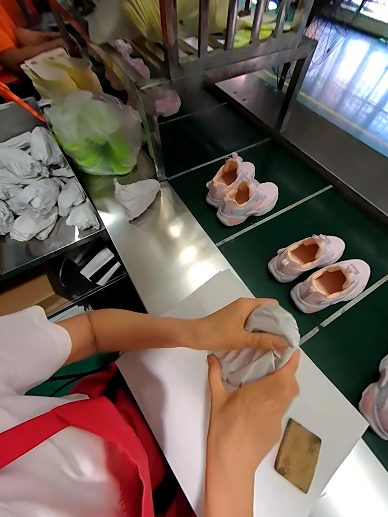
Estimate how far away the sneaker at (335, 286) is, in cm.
48.7
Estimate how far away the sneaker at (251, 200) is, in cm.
61.0
